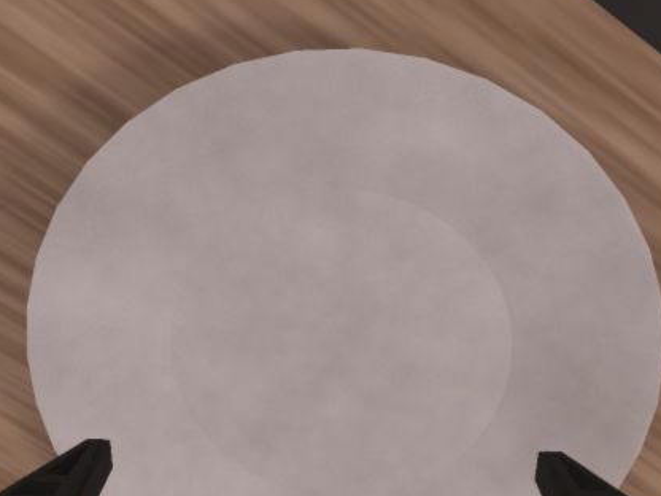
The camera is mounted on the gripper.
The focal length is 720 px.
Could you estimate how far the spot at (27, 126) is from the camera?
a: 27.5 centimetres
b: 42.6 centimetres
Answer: a
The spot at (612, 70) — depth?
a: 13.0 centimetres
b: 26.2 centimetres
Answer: b
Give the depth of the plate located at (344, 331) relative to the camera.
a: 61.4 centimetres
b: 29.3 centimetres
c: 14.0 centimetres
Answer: b
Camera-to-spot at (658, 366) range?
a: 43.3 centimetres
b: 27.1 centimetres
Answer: b
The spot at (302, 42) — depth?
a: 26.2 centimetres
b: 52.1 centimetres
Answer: a
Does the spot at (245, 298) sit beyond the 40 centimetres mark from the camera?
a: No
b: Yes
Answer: a
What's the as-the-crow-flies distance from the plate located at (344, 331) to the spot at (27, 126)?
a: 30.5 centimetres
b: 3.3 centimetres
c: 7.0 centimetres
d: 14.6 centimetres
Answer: d
